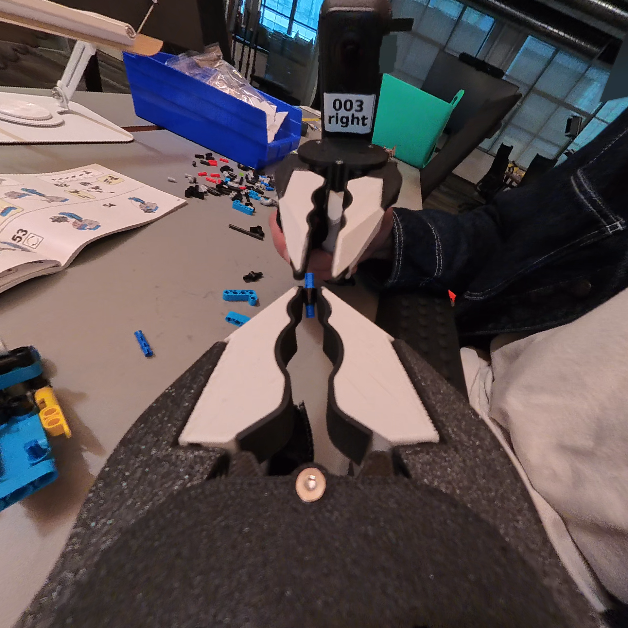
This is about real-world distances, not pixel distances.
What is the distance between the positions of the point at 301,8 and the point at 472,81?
10.836 feet

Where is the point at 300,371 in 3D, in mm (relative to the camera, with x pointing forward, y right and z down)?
(227, -12, 49)

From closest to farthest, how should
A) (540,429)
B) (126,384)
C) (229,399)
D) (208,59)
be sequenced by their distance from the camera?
1. (229,399)
2. (126,384)
3. (540,429)
4. (208,59)

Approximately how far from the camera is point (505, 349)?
1.078 ft

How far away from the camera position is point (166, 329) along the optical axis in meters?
0.213

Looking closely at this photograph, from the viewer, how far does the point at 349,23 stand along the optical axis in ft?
0.524

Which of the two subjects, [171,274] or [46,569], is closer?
[46,569]

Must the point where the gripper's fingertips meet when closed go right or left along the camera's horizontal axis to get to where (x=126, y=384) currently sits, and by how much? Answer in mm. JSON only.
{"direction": "left", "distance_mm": 124}

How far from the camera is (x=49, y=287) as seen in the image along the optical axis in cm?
20.5

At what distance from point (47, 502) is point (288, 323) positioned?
14.8 centimetres

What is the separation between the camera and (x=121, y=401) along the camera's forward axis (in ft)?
0.547

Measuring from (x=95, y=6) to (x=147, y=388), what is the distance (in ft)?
1.532

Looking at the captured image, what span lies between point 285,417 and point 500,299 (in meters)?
0.352

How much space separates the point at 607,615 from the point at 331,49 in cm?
42.4

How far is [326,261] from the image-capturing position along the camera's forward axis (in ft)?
0.773

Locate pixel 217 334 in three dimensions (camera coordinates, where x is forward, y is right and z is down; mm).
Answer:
(226, -83, 18)

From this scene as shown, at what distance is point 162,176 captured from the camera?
389 mm

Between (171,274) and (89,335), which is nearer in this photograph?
(89,335)

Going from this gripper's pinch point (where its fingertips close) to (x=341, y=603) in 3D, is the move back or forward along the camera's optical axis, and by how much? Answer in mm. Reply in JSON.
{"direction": "back", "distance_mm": 114}

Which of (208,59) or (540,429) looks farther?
(208,59)

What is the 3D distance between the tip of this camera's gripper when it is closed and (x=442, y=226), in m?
0.257

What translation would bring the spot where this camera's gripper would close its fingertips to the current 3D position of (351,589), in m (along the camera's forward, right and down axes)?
(-0.113, 0.006, 0.056)

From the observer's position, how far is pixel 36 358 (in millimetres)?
147

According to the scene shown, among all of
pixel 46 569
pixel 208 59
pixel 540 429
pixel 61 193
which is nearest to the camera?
pixel 46 569

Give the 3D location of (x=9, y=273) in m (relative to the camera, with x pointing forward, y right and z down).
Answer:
(0.185, -0.214, -0.028)

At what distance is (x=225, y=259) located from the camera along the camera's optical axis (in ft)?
0.989

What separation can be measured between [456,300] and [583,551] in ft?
0.861
